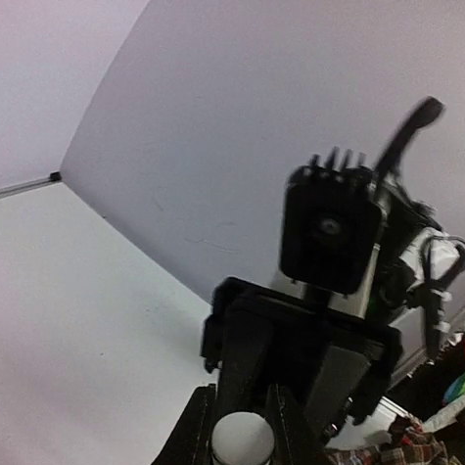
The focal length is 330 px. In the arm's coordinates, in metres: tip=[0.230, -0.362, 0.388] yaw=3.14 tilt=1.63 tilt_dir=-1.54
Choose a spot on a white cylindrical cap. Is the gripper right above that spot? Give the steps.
White cylindrical cap: pixel (244, 441)
Where the gripper would land: below the picture
Offset right in the picture ≈ -0.008 m
Offset up in the picture ≈ -0.025 m, after correcting for the viewing angle (in raw pixels, the point is above the landing spot)
Picture right, in the arm's axes = (cos(yaw), sin(yaw)) = (cos(3.14), sin(3.14)) = (-1.000, 0.002)
Picture up, in the arm's axes = (-sin(yaw), cos(yaw)) = (-0.002, -1.000)
Move = offset right × picture right + offset up × picture up = -0.008 × (-1.000, 0.002) + (-0.025) × (-0.002, -1.000) = (0.008, 0.025) m
Target = tip + move = (0.230, -0.362) + (0.008, 0.025) = (0.238, -0.337) m
Distance to move = √(0.008² + 0.025²) = 0.026 m
Lined up (within 0.02 m)? 0.026 ≥ 0.02, so no
